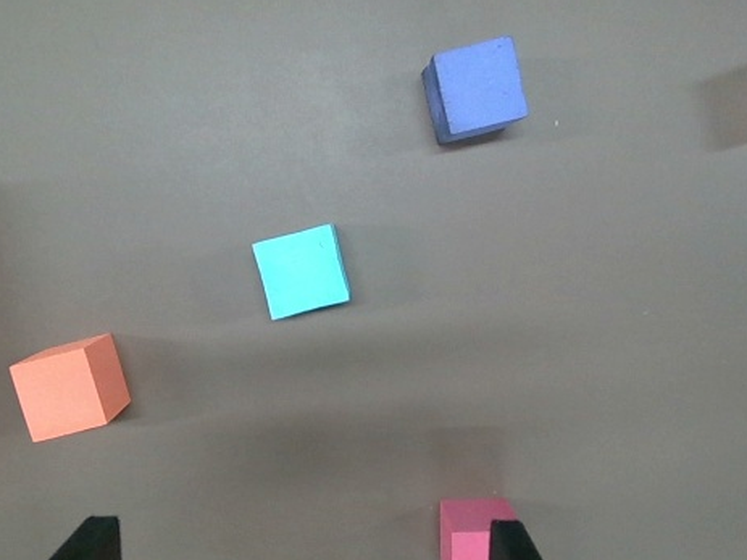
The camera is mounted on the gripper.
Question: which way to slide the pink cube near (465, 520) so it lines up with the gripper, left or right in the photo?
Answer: left

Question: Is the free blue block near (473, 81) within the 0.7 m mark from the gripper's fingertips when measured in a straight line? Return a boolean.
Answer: true

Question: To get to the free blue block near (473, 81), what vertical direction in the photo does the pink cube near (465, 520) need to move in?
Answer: up

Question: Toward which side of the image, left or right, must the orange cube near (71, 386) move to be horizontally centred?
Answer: right

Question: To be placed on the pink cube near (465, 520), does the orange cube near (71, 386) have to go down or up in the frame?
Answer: down

